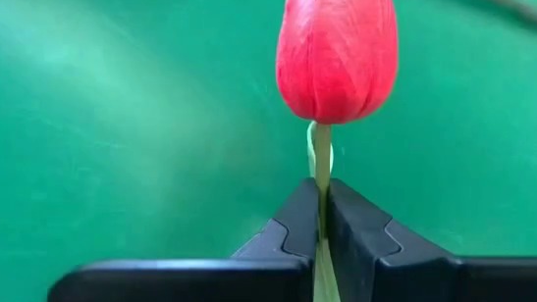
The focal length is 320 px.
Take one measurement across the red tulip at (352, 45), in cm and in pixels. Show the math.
Real span ≈ 3.5 cm
Edge pixels: (278, 45), (397, 45)
Span in pixels = 397 − 278 = 119 px
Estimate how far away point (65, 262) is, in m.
0.15
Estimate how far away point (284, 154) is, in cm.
14.5
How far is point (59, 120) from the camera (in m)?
0.15
